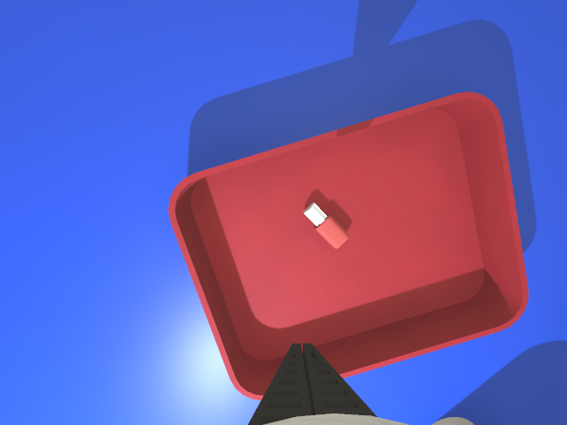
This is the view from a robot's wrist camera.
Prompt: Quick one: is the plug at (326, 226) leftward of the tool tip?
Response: No.

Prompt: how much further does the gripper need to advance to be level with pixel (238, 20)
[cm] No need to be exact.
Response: 12 cm.

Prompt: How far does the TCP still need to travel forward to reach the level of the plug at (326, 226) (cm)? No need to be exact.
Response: 10 cm.

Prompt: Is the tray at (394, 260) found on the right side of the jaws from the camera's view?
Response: Yes.

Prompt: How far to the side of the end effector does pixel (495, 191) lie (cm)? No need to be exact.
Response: Right: 15 cm.

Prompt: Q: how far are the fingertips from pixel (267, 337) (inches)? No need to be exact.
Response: 5 in.

